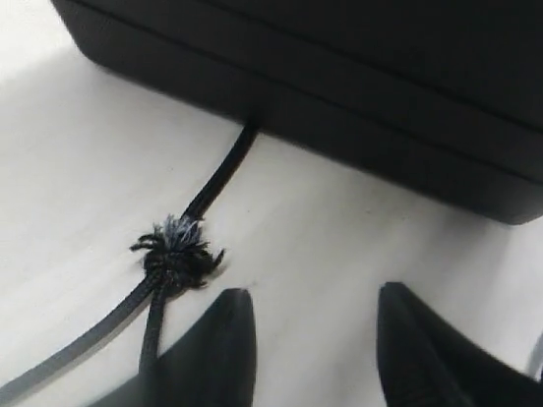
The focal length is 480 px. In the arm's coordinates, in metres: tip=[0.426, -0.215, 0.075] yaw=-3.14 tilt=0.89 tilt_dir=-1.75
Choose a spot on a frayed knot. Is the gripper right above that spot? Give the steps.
Frayed knot: pixel (178, 254)
Going straight down, the gripper lands at: (262, 403)
Gap right in the picture: about -0.044 m
Gap up in the picture: about 0.065 m
Picture right, in the arm's axes = (cos(yaw), sin(yaw)) = (cos(-3.14), sin(-3.14)) = (-1.000, -0.002)
Picture up, in the arm's axes = (-sin(yaw), cos(yaw)) = (0.002, -1.000)
Move = gap right * picture right + gap up * picture up = -0.044 * (-1.000, -0.002) + 0.065 * (0.002, -1.000) = (0.044, -0.065) m
Target = tip + move = (0.426, -0.215) + (0.044, -0.065) = (0.470, -0.280) m
Length of the move = sqrt(0.044^2 + (-0.065)^2) = 0.078 m
Lined up (within 0.02 m)? 0.078 >= 0.02, so no
